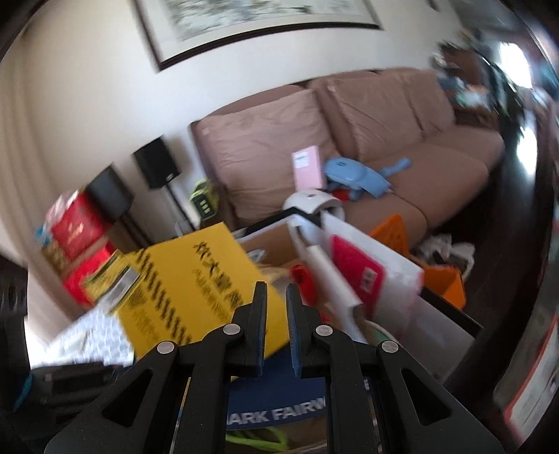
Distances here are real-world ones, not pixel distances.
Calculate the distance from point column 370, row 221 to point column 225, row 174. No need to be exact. around 0.60 meters
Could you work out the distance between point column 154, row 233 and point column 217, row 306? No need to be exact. around 1.14 meters
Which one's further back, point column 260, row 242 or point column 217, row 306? point column 260, row 242
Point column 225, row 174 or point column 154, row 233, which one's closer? point column 225, row 174
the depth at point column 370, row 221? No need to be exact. around 0.64 meters
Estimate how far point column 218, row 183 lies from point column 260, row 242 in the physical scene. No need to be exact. around 0.86 meters
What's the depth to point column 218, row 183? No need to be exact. around 1.06 meters
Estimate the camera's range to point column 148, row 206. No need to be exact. around 1.08 meters
